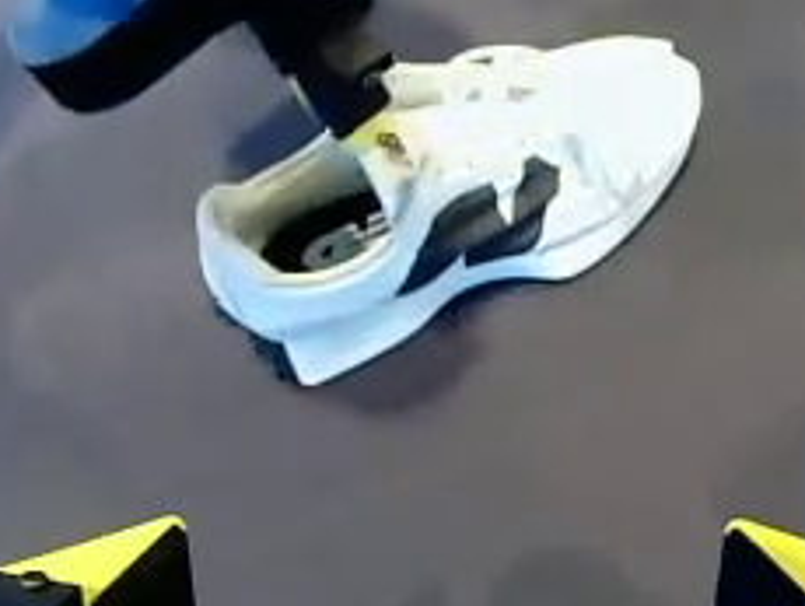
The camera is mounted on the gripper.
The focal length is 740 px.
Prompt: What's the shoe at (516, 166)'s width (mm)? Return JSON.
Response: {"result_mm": 122}

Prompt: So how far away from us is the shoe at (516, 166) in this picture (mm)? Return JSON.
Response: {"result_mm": 350}

